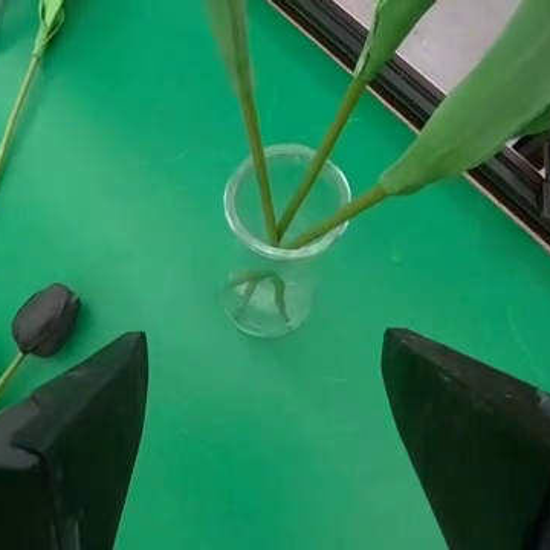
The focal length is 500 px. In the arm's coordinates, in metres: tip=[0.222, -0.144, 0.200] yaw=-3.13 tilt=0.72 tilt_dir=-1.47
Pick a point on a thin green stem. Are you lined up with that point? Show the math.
Thin green stem: at (34, 61)
Going straight down, the gripper lands at: (252, 421)
Gap right in the image ~ -0.165 m
Gap up in the image ~ 0.269 m
Image right, in the arm's axes = (cos(yaw), sin(yaw)) = (cos(-3.13), sin(-3.13)) = (-1.000, -0.012)
Image up, in the arm's axes = (-sin(yaw), cos(yaw)) = (0.012, -1.000)
Move = gap right * image right + gap up * image up = -0.165 * (-1.000, -0.012) + 0.269 * (0.012, -1.000) = (0.168, -0.267) m
New position = tip + move = (0.222, -0.144) + (0.168, -0.267) = (0.390, -0.411) m
Distance to move = sqrt(0.168**2 + (-0.267)**2) = 0.315 m
Lined up (within 0.02 m)? 0.315 >= 0.02, so no
